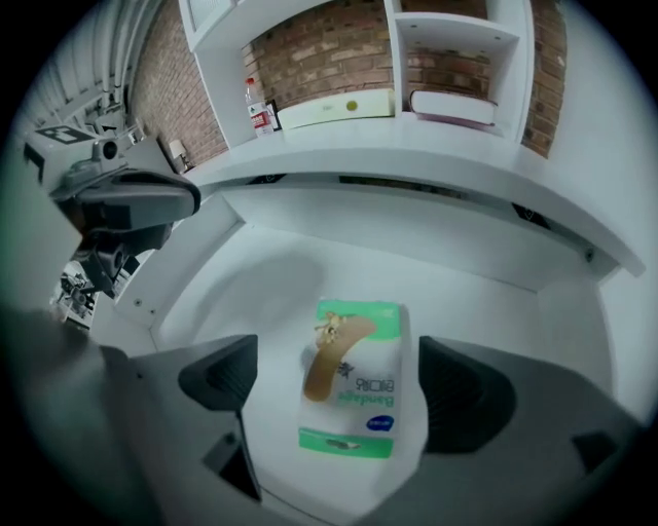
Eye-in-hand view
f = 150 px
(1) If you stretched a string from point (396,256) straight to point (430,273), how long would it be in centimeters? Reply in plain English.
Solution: Measured in 3D, the distance from point (396,256) to point (430,273) is 4.6 centimetres.
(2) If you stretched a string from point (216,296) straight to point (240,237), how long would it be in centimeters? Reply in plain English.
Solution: Measured in 3D, the distance from point (216,296) to point (240,237) is 12.6 centimetres.
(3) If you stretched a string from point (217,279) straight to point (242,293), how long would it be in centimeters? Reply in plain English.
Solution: Measured in 3D, the distance from point (217,279) to point (242,293) is 6.8 centimetres.
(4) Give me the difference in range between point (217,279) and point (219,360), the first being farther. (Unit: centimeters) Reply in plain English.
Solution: Subtracting the depth of point (219,360) from that of point (217,279) gives 16.8 centimetres.
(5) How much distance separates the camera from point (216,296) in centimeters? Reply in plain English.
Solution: Point (216,296) lies at roughly 19.4 centimetres from the camera.
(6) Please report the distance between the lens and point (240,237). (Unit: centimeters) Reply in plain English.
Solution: Point (240,237) is at a depth of 27.3 centimetres.
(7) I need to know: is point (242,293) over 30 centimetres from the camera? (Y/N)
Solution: N
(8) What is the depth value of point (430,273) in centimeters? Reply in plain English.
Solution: The estimated depth of point (430,273) from the camera is 16.2 centimetres.
